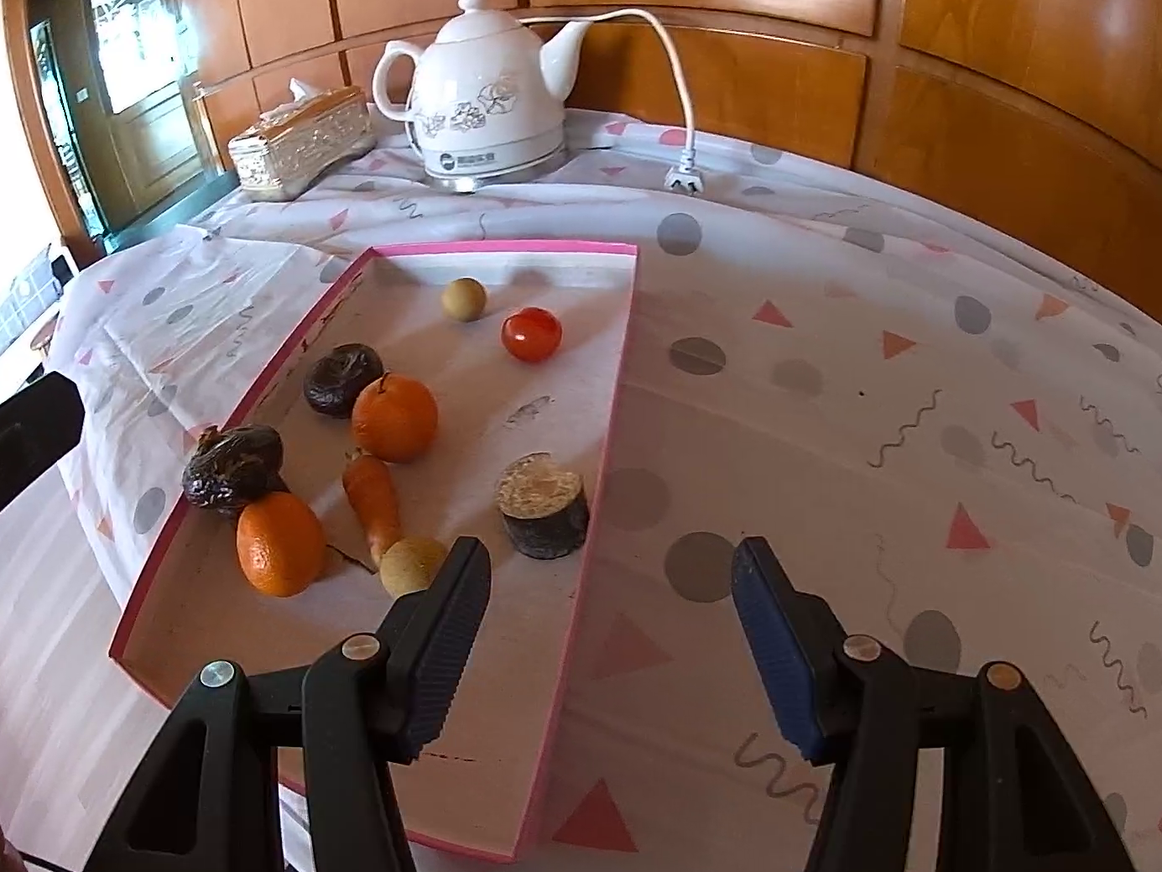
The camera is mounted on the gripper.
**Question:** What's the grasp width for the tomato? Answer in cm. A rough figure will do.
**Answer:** 3 cm

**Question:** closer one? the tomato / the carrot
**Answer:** the carrot

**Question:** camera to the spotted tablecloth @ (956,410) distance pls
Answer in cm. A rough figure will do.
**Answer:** 25 cm

